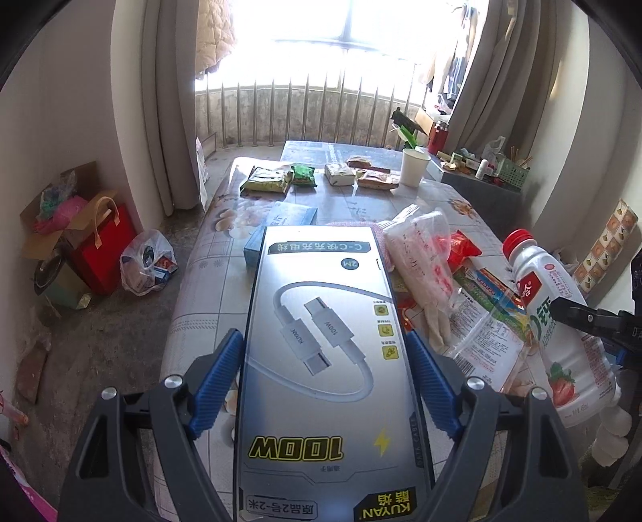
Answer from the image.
please estimate depth for the desk near (209, 281)
Tell me briefly.
About 30.6cm from the camera.
am i right that the spot at pixel (262, 333) is further from camera than the spot at pixel (412, 453)
Yes or no?
yes
How far does the spot at pixel (196, 390) lie from the point of view of this shot? Tell me briefly.
Estimated at 6.6cm.
Check which of the spot at pixel (230, 144) and the spot at pixel (378, 279) is farther from the camera. Answer in a sentence.
The spot at pixel (230, 144) is further away.
